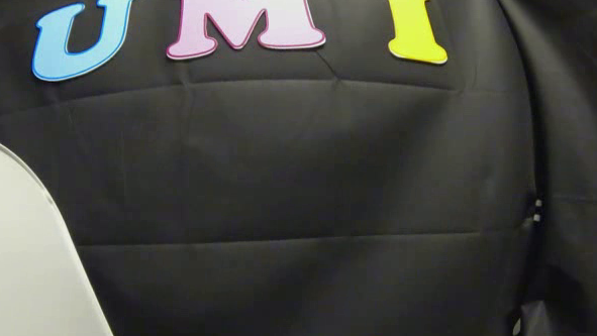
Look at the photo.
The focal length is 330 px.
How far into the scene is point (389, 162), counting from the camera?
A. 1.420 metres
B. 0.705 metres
B
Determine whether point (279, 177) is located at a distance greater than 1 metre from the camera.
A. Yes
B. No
B
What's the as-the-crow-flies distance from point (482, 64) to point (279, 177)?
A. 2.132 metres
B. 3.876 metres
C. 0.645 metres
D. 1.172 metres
C
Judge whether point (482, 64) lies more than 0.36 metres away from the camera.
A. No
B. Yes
B
